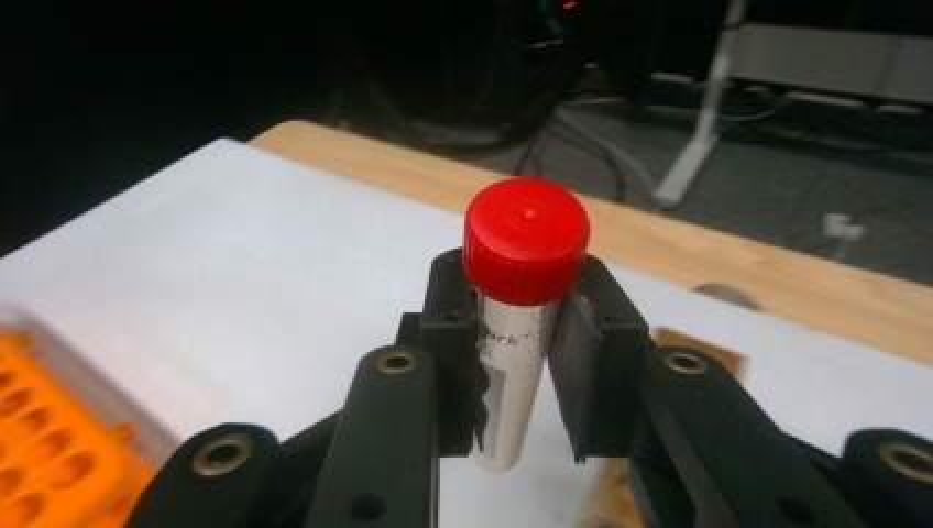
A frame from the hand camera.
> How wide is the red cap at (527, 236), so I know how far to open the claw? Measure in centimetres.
1.8 cm.
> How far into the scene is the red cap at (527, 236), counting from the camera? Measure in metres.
0.069 m.
